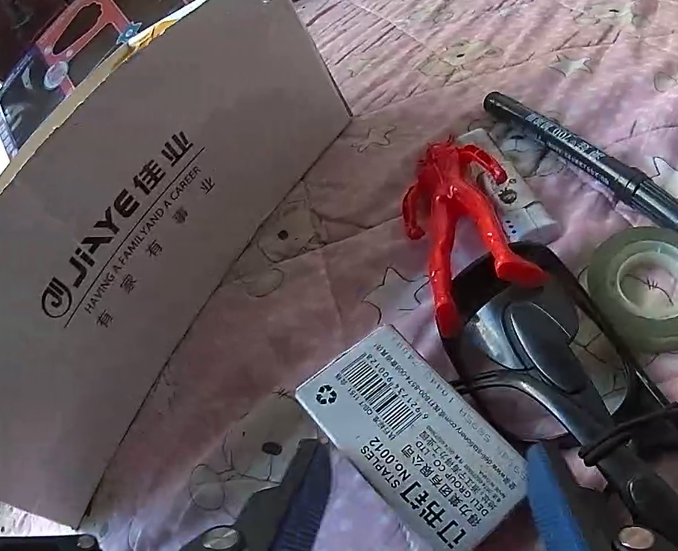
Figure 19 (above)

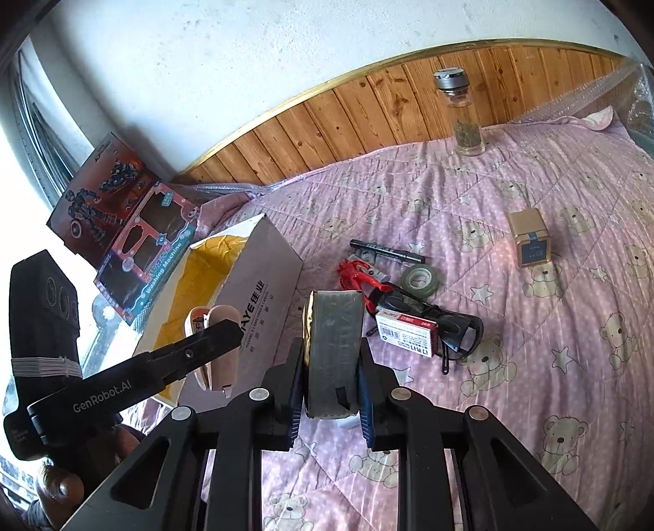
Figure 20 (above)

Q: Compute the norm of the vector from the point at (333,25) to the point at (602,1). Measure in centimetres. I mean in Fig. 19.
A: Around 29.1cm.
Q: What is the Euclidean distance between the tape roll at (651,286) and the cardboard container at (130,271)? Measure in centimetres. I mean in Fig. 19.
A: Around 22.4cm.
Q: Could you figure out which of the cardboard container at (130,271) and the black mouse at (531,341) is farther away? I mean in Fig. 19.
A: The cardboard container.
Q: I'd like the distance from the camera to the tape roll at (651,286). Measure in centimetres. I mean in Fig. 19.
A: Around 13.5cm.
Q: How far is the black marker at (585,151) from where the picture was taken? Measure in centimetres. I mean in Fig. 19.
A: Around 17.4cm.
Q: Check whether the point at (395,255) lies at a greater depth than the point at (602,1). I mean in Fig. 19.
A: No.
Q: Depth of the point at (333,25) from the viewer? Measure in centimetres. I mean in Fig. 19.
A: Around 47.1cm.
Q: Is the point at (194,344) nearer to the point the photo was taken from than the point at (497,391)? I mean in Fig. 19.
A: No.
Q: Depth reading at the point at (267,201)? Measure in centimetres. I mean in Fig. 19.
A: Around 26.3cm.
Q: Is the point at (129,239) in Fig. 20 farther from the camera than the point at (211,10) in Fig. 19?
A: Yes.
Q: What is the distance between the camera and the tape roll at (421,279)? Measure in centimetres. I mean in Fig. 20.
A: Around 31.9cm.
